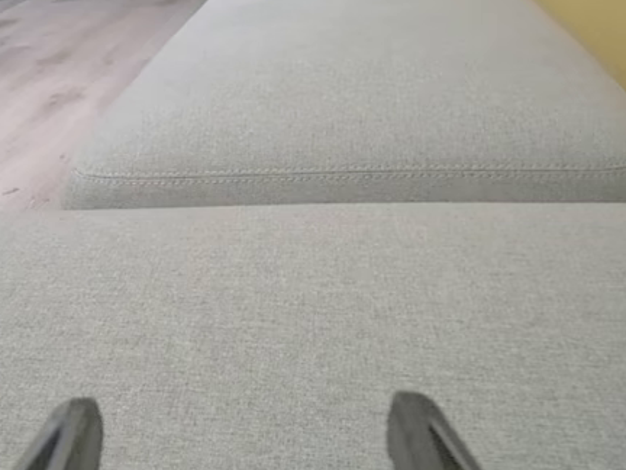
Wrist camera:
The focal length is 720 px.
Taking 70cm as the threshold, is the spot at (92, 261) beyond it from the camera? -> No
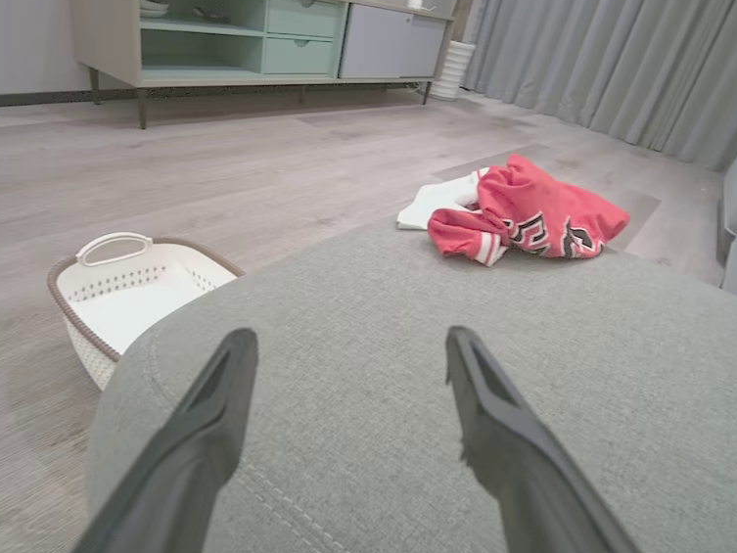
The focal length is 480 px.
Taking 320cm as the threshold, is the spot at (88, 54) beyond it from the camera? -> No
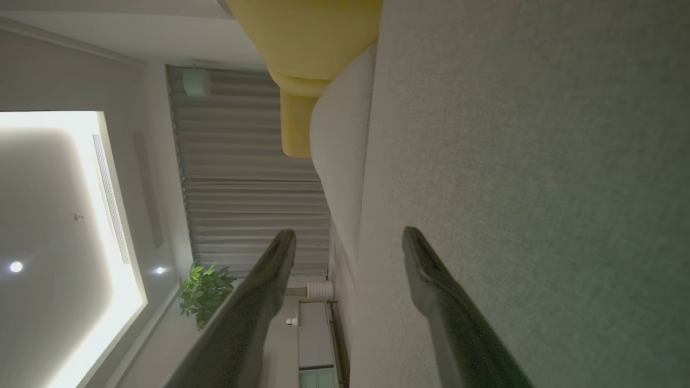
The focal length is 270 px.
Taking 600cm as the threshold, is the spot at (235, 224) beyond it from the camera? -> No
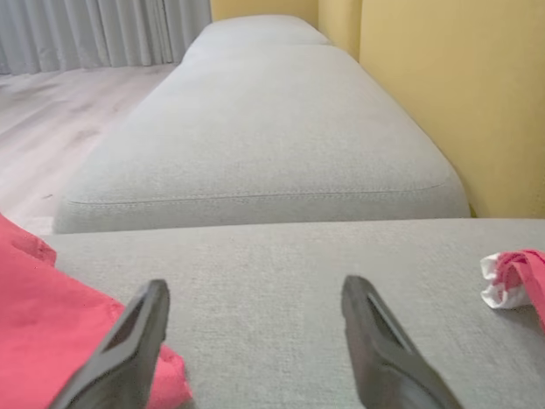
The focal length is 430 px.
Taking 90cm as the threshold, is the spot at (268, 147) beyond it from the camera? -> No
